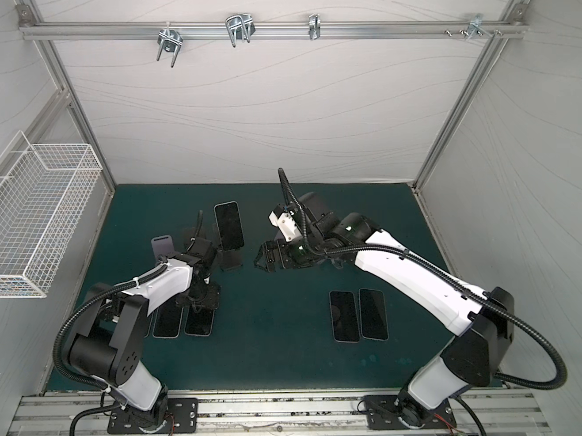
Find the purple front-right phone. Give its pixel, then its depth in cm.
(343, 305), 92.2 cm
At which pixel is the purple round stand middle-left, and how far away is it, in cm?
(162, 245), 94.7 cm
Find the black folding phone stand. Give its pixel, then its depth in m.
(193, 234), 0.957 m
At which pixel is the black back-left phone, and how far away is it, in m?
(228, 217), 0.950 m
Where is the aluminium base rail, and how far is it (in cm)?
(37, 417), 75.9 cm
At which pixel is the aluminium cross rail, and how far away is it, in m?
(44, 30), 0.810 m
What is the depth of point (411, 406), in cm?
66.1
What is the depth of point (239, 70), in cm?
92.2
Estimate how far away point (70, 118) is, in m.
1.00
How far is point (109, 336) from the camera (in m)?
0.48
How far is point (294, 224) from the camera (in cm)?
61.4
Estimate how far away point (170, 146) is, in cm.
112.8
